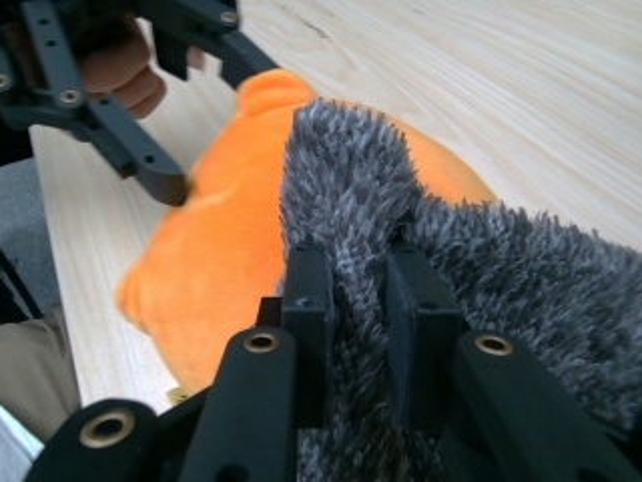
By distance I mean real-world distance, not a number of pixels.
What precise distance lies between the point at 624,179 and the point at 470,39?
0.171m

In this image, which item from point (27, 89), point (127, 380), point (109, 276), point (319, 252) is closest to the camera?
point (319, 252)

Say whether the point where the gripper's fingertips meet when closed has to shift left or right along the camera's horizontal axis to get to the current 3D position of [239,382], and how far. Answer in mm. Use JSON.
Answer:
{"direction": "left", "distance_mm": 16}

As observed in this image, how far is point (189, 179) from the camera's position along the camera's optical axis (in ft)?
0.507

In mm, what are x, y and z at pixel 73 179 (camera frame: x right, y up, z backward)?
(-185, 46, -319)

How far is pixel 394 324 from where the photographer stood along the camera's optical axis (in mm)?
81

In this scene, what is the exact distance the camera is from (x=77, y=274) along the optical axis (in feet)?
0.859

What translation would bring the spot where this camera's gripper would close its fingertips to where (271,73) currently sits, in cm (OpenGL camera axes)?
(-2.4, 6.8, -4.8)

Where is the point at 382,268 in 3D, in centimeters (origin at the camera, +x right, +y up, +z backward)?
(1.2, -0.6, -9.0)

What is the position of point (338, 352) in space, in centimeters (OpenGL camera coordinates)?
(0.3, -2.2, -8.5)

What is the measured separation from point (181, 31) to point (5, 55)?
6.6 cm

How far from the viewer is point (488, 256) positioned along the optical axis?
0.094m

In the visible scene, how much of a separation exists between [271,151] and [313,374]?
9.0cm

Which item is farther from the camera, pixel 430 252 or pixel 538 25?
pixel 538 25

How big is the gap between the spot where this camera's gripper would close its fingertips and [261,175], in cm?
4.5

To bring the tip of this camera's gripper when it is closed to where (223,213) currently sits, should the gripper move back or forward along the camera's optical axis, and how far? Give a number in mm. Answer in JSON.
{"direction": "forward", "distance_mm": 26}

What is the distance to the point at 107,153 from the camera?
0.146 meters

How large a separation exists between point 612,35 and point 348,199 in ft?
1.101

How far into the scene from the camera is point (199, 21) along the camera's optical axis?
171 mm

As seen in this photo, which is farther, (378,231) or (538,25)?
(538,25)

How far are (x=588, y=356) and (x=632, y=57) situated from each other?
30.3 cm

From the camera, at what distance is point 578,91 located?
11.40 inches

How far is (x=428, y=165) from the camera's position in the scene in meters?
0.133

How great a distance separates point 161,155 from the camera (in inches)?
5.59

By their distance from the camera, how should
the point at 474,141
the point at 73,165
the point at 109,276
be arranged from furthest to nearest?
the point at 73,165, the point at 474,141, the point at 109,276

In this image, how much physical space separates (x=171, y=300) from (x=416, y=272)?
8.0 centimetres

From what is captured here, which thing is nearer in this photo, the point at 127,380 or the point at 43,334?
the point at 127,380
